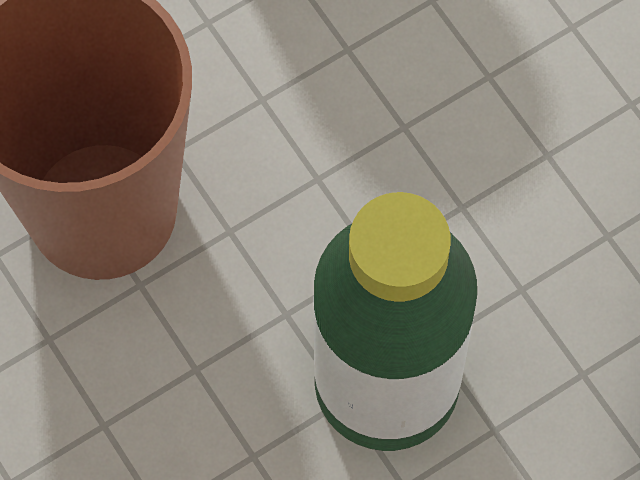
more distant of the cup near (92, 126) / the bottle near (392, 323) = cup
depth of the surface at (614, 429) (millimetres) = 785
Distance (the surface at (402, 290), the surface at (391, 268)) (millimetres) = 7
